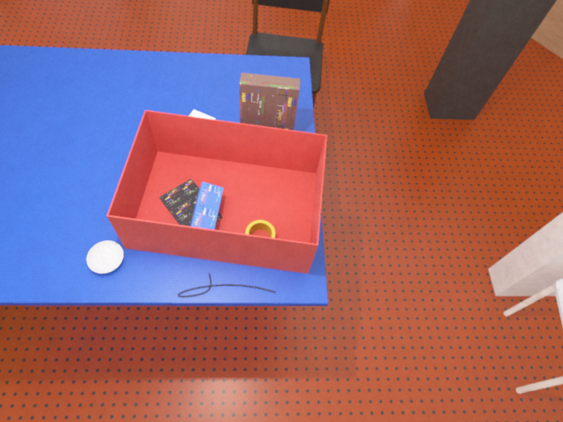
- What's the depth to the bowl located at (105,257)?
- Approx. 1.38 m.
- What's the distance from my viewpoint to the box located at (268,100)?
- Approx. 1.47 m.
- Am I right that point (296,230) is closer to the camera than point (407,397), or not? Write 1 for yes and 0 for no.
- 1
